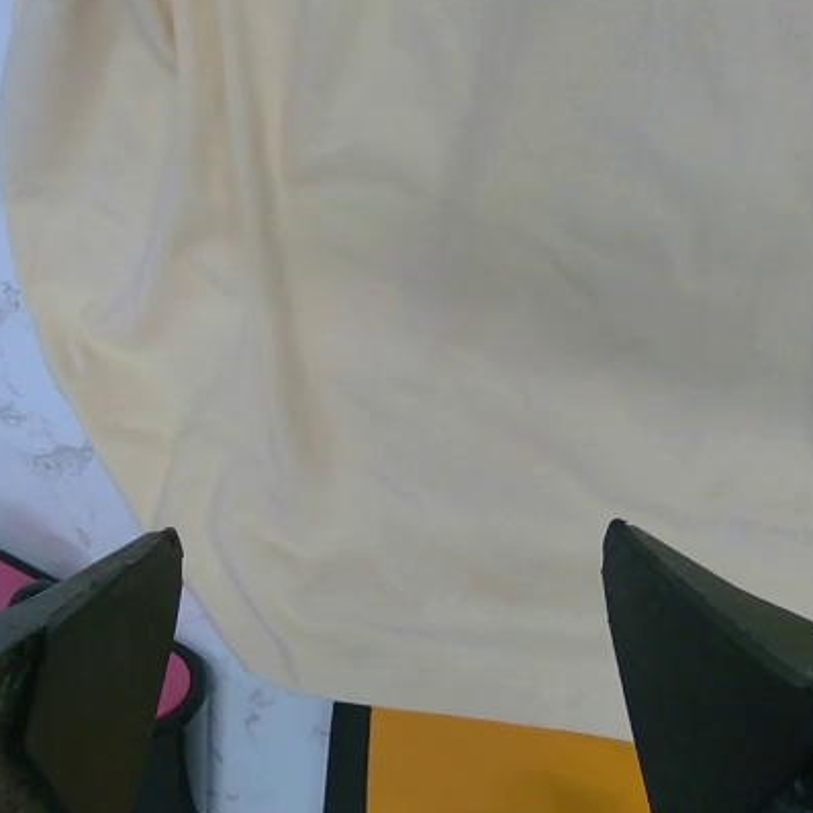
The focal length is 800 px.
[request] fingertips—the pale yellow t-shirt seen at (434, 264) distance? I need it in centimetres.
[reply] About 14.5 cm from the pale yellow t-shirt seen at (434, 264).
[request] how far is the orange sheet seen at (489, 811) in front of gripper along the direction its pointing
I need it in centimetres.
[reply] 2.1 cm ahead.
[request] Which way is the orange sheet seen at (489, 811) from the fingertips, left or right, and how far? I need it in centimetres.
[reply] 4.3 cm right or so.
